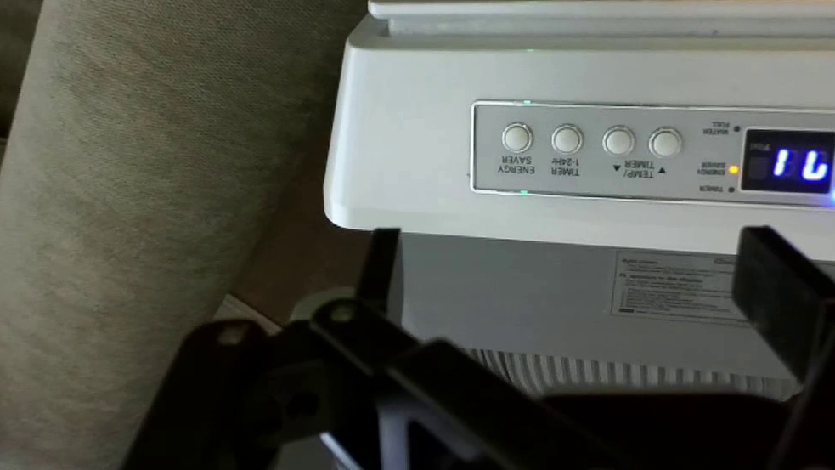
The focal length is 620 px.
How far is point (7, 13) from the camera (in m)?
0.800
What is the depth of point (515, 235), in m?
0.334
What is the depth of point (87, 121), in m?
0.525
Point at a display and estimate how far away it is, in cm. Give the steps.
Location: (786, 154)
Endpoints: (787, 192), (789, 130)
Size in the image = sqrt((789 - 787)^2 + (192 - 130)^2) = 62 px
Real size ≈ 3.0 cm
Distance from the camera = focal length * real size / size in the image = 620 * 3.0 / 62 = 30.0 cm
